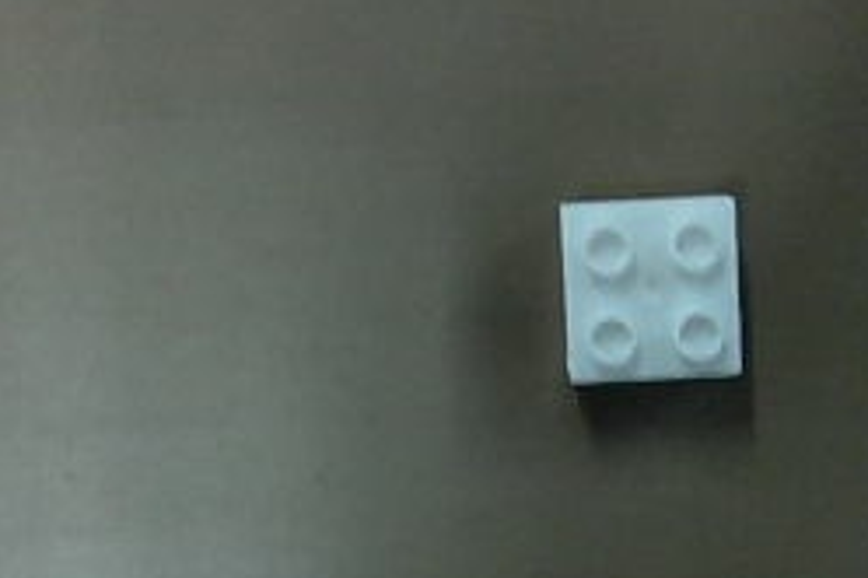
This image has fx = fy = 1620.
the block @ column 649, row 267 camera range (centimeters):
29.5
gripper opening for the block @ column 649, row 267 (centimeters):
3.2
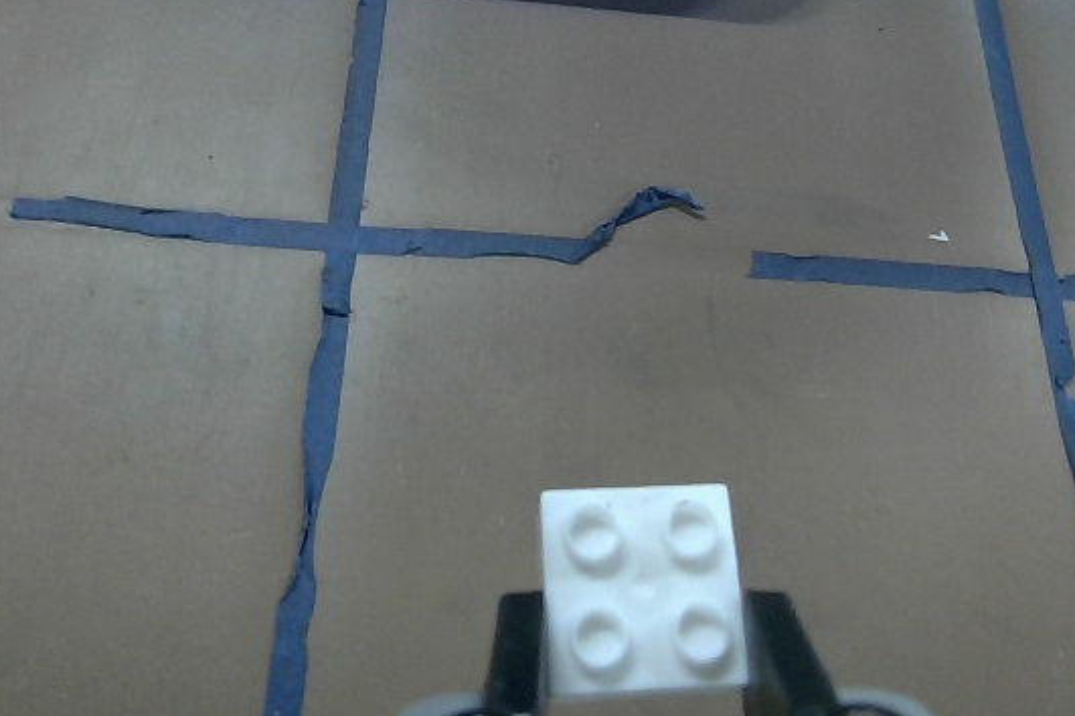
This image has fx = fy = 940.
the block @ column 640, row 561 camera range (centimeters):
14.7
